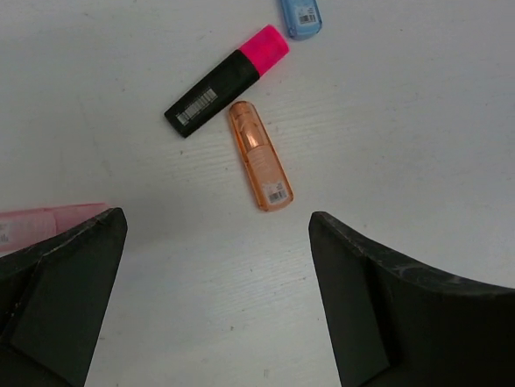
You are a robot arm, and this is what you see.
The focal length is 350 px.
Along the approach vector, what's the offset from the TCP to the pink cap at (266, 48)? Reply in plain English. The forward offset of the pink cap at (266, 48) from the gripper's fingertips along the approach axis is 0.153 m.
Would the gripper still be short of the pink-capped marker at (8, 231) after advancing 0.07 m in the direction it points? no
How far are the pincers' tips from the translucent orange pastel highlighter at (266, 175)? Reply in plain English. Right now, the translucent orange pastel highlighter at (266, 175) is 0.111 m from the gripper tips.
Looking down the gripper's axis, how far ahead of the tips is the pastel blue highlighter at (301, 14)? Reply in plain English. The approach depth from the fingertips to the pastel blue highlighter at (301, 14) is about 0.180 m.
Looking at the image, does the pastel blue highlighter at (301, 14) sit to the right of the end effector? yes
